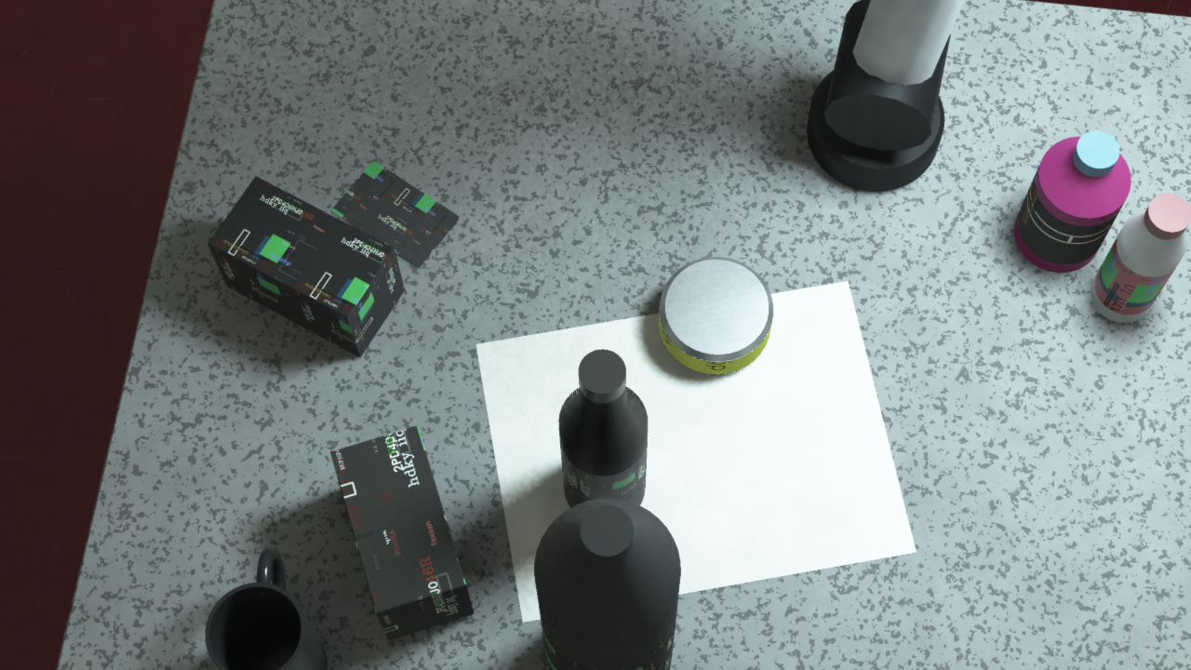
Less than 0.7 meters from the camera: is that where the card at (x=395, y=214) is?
no
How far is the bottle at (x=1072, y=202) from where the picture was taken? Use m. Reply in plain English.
The camera is separated from the bottle at (x=1072, y=202) by 1.39 meters.
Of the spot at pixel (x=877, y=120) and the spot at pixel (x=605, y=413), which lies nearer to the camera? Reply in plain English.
For the spot at pixel (x=877, y=120) versus the spot at pixel (x=605, y=413), closer to the camera is the spot at pixel (x=605, y=413).
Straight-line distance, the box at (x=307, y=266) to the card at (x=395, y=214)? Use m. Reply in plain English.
Measured point to point, the box at (x=307, y=266) and the card at (x=395, y=214) are 0.12 meters apart.
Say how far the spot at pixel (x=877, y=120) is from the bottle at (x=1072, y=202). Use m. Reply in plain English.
The bottle at (x=1072, y=202) lies at a distance from the spot at pixel (x=877, y=120) of about 0.15 meters.
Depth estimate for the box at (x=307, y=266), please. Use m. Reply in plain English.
Relative to the camera, the box at (x=307, y=266) sits at a depth of 1.41 meters.
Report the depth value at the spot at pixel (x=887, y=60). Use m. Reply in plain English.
The spot at pixel (x=887, y=60) lies at roughly 1.37 meters from the camera.
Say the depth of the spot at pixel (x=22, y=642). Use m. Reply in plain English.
The spot at pixel (x=22, y=642) is at a depth of 2.21 meters.
